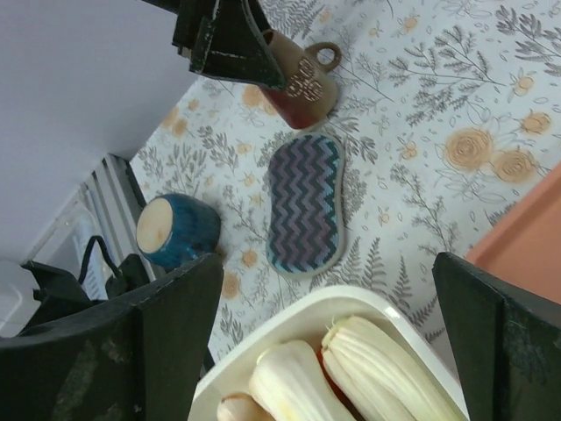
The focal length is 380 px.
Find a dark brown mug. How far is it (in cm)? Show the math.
Location: (303, 103)
Opposite edges: (295, 128), (301, 48)
Size in pixels = sqrt((301 - 295)**2 + (128 - 48)**2) = 80 px
Physical size ~ 7.9 cm
Distance = focal length * physical size / size in pixels = 380 * 7.9 / 80 = 37.5 cm
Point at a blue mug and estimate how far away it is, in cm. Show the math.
Location: (177, 232)
Opposite edges: (138, 219), (216, 245)
Size in pixels = sqrt((216 - 138)**2 + (245 - 219)**2) = 82 px
Physical size ~ 9.1 cm
Distance = focal length * physical size / size in pixels = 380 * 9.1 / 82 = 42.2 cm
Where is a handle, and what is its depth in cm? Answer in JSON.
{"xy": [322, 46], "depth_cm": 43.8}
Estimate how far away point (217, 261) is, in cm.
14.9
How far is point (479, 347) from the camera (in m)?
0.107
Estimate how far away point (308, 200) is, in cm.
37.4
